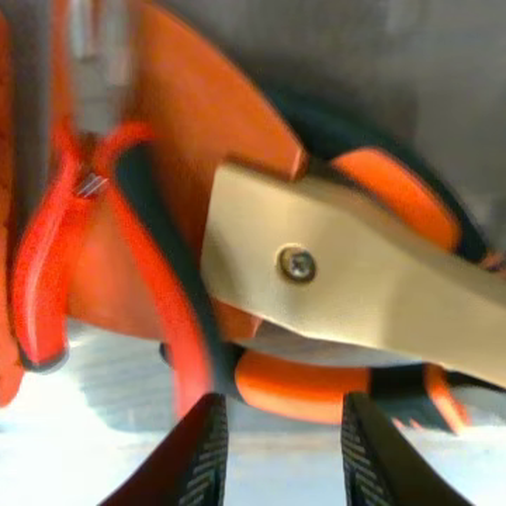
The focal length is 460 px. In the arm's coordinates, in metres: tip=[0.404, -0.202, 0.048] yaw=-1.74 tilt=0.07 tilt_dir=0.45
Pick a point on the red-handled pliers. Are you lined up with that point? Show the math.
Red-handled pliers: at (115, 163)
Spot straight below the gripper: (293, 291)
Gap right in the image ≈ -0.042 m
Gap up in the image ≈ 0.046 m
Image right, in the arm's axes = (cos(yaw), sin(yaw)) = (cos(-1.74), sin(-1.74)) = (-0.168, -0.986)
Image up, in the arm's axes = (-sin(yaw), cos(yaw)) = (0.986, -0.168)
Move = gap right × image right + gap up × image up = -0.042 × (-0.168, -0.986) + 0.046 × (0.986, -0.168) = (0.052, 0.034) m
New position = tip + move = (0.404, -0.202) + (0.052, 0.034) = (0.456, -0.168) m
Distance to move = √(0.052² + 0.034²) = 0.062 m
Lined up (within 0.02 m)? 0.062 ≥ 0.02, so no
